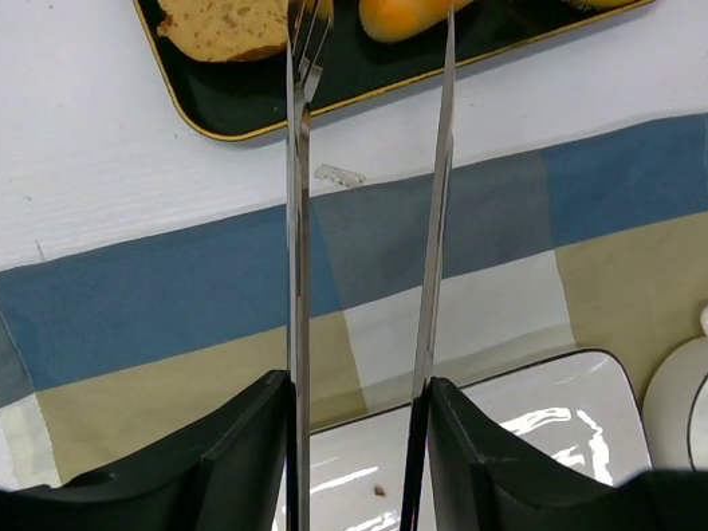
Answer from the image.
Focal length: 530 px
1. The dark tray at pixel (216, 124), relative to the gripper: left side or right side?
left
2. In this picture, the checked placemat at pixel (149, 309) is left of the gripper or right?
left
3. In which lateral direction, left or right, does the white plate at pixel (538, 402) sit relative to the gripper?
right
4. how far ahead of the gripper tips is the checked placemat at pixel (149, 309) along its axis
Give it in cm.
10.7 cm
5. Is the white plate at pixel (538, 402) still farther away than 20 cm along the line the tool tip is pointing?
no
